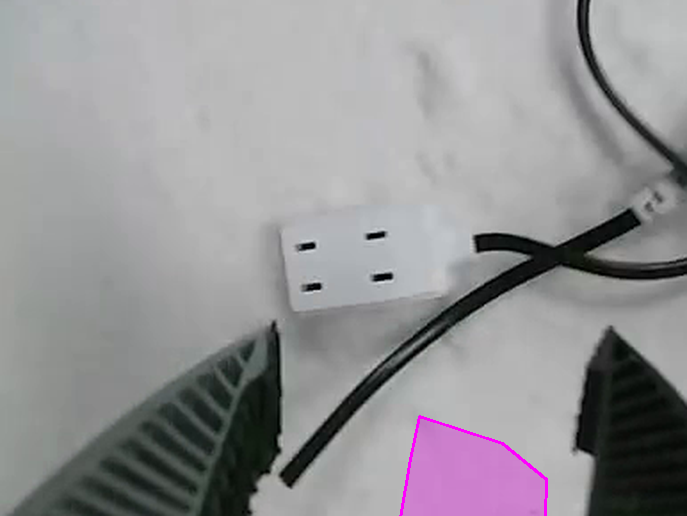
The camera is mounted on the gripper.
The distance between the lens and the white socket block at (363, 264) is 0.228 m.
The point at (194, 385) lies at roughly 0.109 m from the camera.
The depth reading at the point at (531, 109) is 0.232 m.
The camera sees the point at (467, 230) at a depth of 0.239 m.
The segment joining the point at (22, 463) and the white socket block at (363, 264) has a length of 0.160 m.
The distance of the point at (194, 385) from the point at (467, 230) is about 0.143 m.
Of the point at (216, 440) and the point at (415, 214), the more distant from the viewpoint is the point at (415, 214).
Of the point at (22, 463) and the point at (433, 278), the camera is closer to the point at (433, 278).
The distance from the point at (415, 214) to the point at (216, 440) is 0.132 m.
